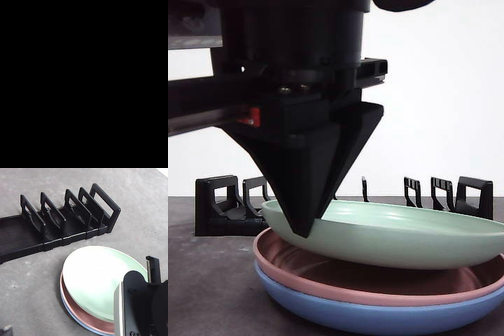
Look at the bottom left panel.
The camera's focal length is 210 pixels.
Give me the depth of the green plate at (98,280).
45.0 centimetres
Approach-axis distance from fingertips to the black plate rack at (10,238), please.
38.0 centimetres
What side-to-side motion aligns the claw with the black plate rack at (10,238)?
left: 18.7 centimetres
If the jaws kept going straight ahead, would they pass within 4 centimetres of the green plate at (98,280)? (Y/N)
N
